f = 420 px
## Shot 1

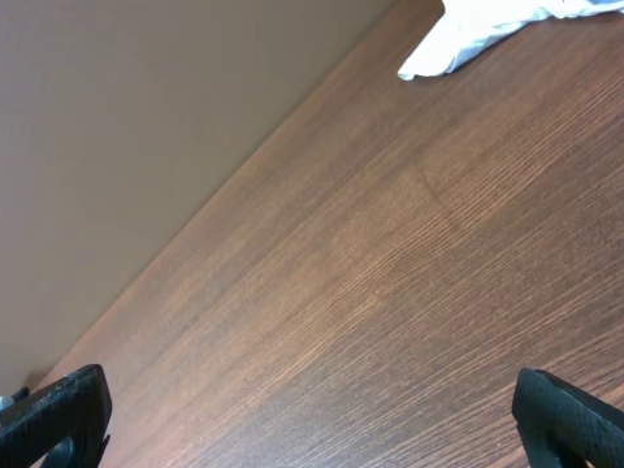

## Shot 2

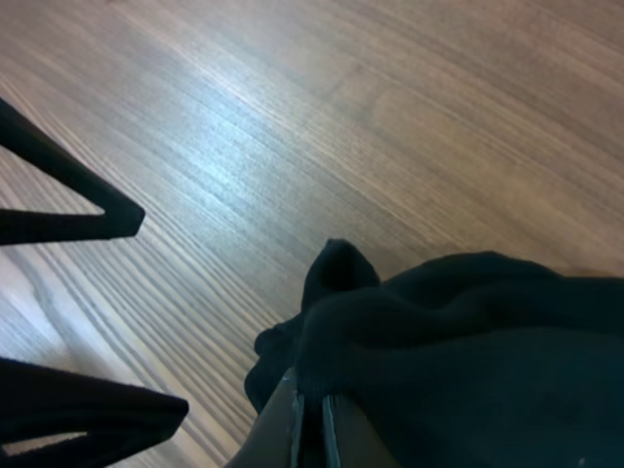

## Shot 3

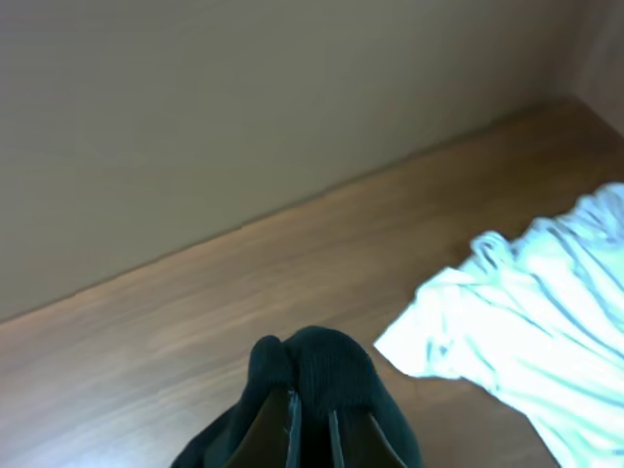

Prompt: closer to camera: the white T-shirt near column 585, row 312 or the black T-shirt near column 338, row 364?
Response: The black T-shirt.

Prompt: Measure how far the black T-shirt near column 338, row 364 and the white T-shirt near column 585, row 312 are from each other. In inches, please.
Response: 22.8 inches

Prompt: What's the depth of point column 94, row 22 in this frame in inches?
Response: Close to 16.1 inches.

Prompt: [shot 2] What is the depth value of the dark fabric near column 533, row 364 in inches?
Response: Maybe 10.9 inches.

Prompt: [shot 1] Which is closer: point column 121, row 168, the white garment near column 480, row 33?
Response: Going with the white garment near column 480, row 33.

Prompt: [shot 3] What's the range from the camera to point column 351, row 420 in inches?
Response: Looks like 2.6 inches.

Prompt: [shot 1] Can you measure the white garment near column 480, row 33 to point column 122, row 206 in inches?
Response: Just about 20.1 inches.

